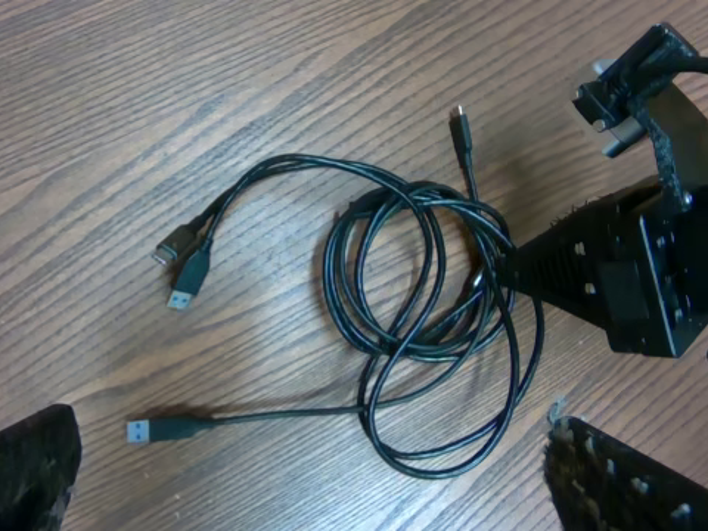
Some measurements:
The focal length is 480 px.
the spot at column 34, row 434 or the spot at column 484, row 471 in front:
the spot at column 34, row 434
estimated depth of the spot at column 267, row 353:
29.5 cm
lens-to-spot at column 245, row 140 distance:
29.7 cm
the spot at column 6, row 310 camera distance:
25.9 cm
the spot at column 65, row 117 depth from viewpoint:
27.2 cm
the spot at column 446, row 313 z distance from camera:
32.5 cm
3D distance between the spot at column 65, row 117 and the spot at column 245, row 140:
10.6 cm
